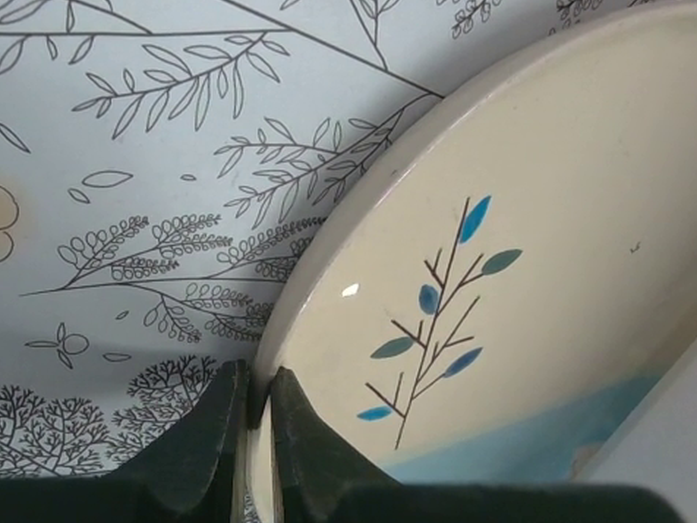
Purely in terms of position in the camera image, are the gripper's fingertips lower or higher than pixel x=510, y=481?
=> Higher.
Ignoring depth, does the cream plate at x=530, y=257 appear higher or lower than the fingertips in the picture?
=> Higher.
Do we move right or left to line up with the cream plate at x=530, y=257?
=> Right.
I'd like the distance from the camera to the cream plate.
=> 7.0 inches.
